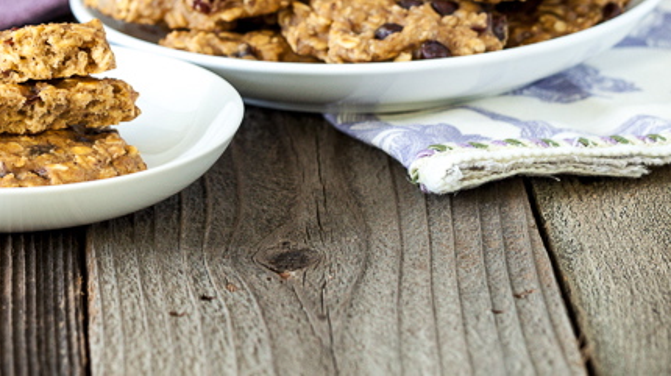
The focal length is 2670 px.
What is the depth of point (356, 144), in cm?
92.0
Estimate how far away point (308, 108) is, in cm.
93.0
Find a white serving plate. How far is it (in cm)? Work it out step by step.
Pixel: (398, 78)
Endpoints: (80, 17), (646, 17)
Span in the image = 646 - 80 = 566 px
True span ≈ 19.2 cm
Depth = focal length · true span / span in the image = 2670 · 19.2 / 566 = 90.6 cm
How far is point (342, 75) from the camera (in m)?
0.891
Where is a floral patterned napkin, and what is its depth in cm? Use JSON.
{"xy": [581, 105], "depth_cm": 93.5}
